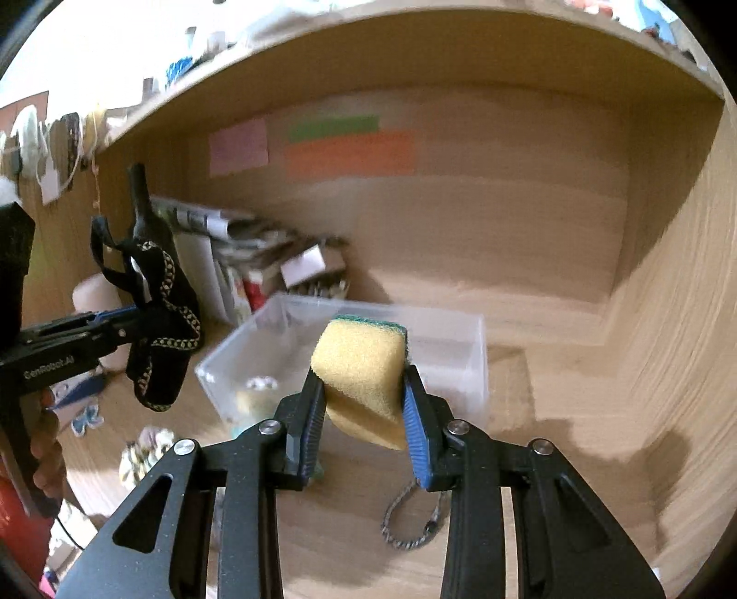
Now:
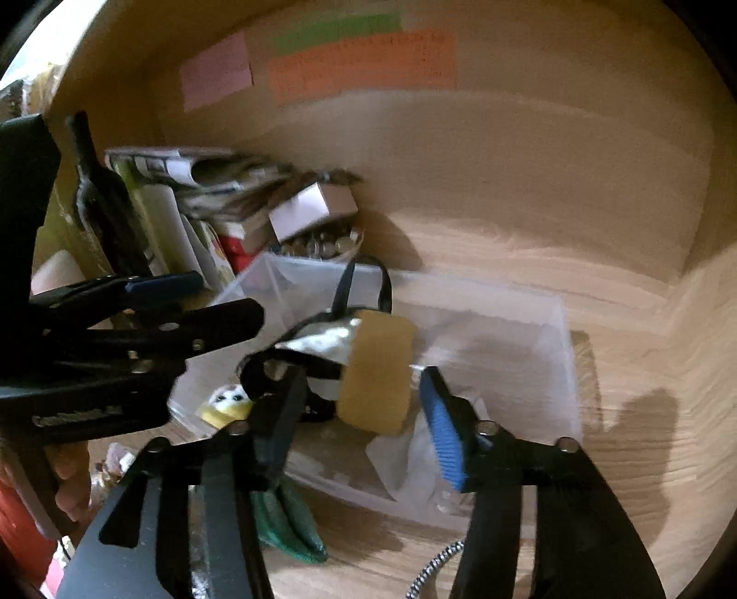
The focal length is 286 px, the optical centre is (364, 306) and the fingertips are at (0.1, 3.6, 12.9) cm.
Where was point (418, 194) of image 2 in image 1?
[389, 254]
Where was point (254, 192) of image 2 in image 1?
[271, 249]
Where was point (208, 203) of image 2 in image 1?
[238, 254]
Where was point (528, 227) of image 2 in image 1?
[472, 273]
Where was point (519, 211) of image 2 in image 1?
[466, 262]
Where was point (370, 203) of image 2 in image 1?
[354, 261]
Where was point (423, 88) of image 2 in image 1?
[393, 175]
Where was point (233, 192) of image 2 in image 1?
[256, 248]
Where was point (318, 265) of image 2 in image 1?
[316, 303]
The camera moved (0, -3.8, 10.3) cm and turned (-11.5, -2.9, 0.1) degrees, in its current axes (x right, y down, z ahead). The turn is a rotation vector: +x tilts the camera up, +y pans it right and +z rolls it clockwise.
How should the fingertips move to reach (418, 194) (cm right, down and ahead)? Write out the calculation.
In image 1: (389, 254)
Lens distortion: too large to triangulate
Depth by eye ≈ 28.3 cm
Right of the camera ≈ 5.6 cm
Down from the camera ≈ -11.9 cm
Offset = (right, down, depth) - fingertips = (5.6, -11.9, 28.3) - (0.1, 3.6, 12.9) = (5.5, -15.5, 15.4) cm
Between the fingers? no
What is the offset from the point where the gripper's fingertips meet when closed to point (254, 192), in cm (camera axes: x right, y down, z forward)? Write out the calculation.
In image 1: (271, 249)
Lens distortion: too large to triangulate
Depth by eye ≈ 24.8 cm
Right of the camera ≈ -10.8 cm
Down from the camera ≈ -11.1 cm
Offset = (right, down, depth) - fingertips = (-10.8, -11.1, 24.8) - (0.1, 3.6, 12.9) = (-10.9, -14.7, 11.9) cm
Between the fingers? no
